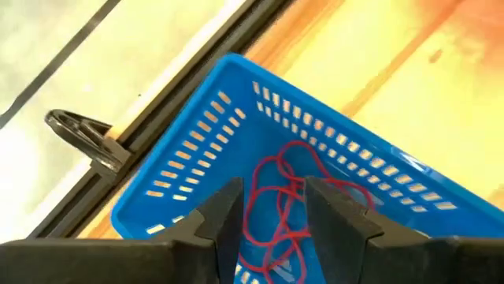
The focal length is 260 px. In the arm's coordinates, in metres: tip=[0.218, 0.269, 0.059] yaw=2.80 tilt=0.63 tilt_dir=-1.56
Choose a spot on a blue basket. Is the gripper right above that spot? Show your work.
Blue basket: at (206, 158)
Spot straight below the gripper: (293, 194)
Offset right in the image ~ -0.055 m
Offset up in the image ~ 0.024 m
Image right, in the arm's axes = (cos(yaw), sin(yaw)) = (cos(2.80), sin(2.80)) = (-0.942, 0.335)
Image up, in the arm's axes = (-sin(yaw), cos(yaw)) = (-0.335, -0.942)
Move = offset right * image right + offset up * image up = -0.055 * (-0.942, 0.335) + 0.024 * (-0.335, -0.942) = (0.044, -0.041) m
New position = tip + move = (0.218, 0.269) + (0.044, -0.041) = (0.262, 0.228) m
Distance to move = sqrt(0.044**2 + (-0.041)**2) = 0.060 m
Lined up (within 0.02 m)? 0.060 >= 0.02, so no
